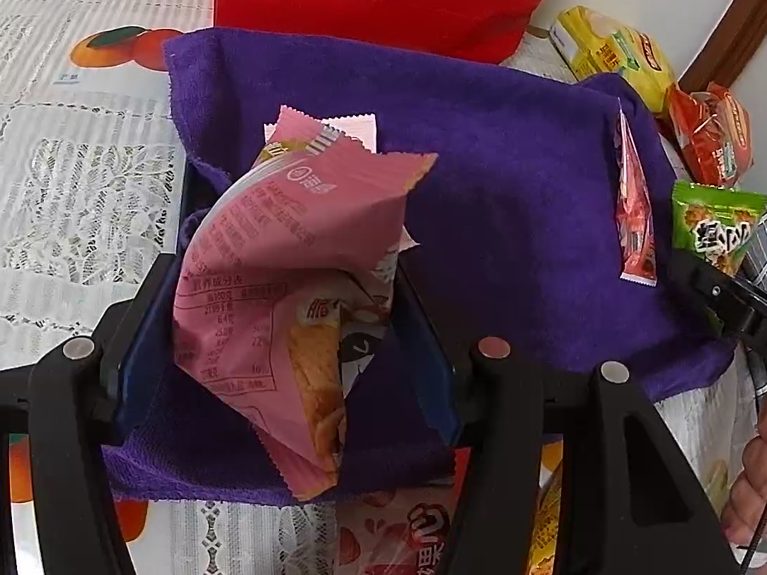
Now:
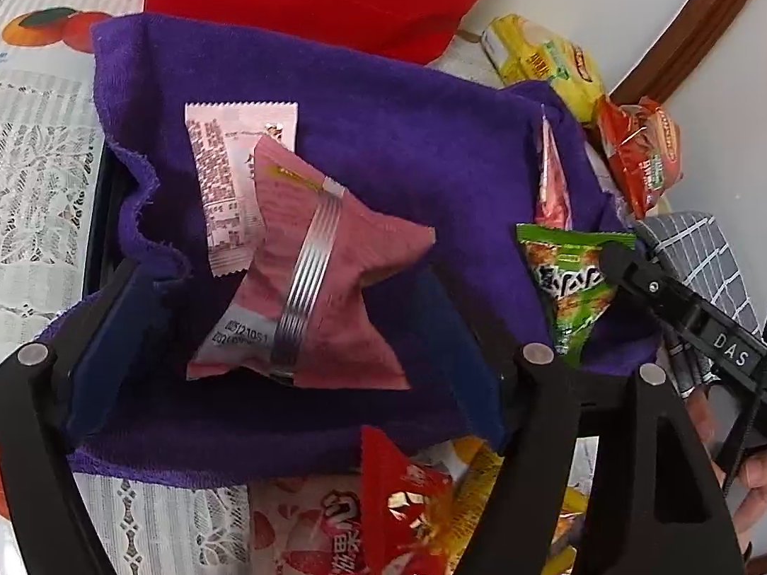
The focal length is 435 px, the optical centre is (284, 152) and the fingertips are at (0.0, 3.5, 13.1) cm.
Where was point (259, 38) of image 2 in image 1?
[333, 47]
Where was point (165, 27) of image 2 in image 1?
[239, 40]
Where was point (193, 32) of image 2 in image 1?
[267, 45]
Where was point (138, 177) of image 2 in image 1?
[220, 192]
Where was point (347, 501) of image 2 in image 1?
[434, 513]
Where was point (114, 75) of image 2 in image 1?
[191, 91]
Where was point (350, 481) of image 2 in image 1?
[437, 494]
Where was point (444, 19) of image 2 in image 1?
[514, 16]
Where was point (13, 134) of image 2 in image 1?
[89, 155]
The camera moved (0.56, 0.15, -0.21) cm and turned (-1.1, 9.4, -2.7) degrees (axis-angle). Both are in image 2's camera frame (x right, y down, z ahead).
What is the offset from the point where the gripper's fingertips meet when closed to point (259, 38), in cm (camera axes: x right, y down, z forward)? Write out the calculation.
In image 1: (333, 47)
Lens distortion: small
Without the rotation = (333, 47) rotated by (1.1, -9.4, 2.7) degrees = (267, 39)
Shift in x = 267 - 259 = 8 px, too small to triangulate
Estimated depth ~ 23.7 cm
Right of the camera ~ -1.4 cm
Down from the camera ~ -6.4 cm
From the fingertips = (right, down, depth) - fingertips = (-1.4, -6.4, 23.7) - (0.0, 3.5, 13.1) = (-1.4, -9.9, 10.6) cm
Between the fingers? no
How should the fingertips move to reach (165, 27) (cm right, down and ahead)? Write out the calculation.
In image 1: (239, 40)
Lens distortion: small
Without the rotation = (239, 40) rotated by (1.1, -9.4, 2.7) degrees = (170, 24)
Shift in x = 170 - 165 = 5 px, too small to triangulate
Estimated depth ~ 22.0 cm
Right of the camera ~ -6.3 cm
Down from the camera ~ -6.7 cm
From the fingertips = (right, down, depth) - fingertips = (-6.3, -6.7, 22.0) - (0.0, 3.5, 13.1) = (-6.3, -10.2, 8.9) cm
Between the fingers? no
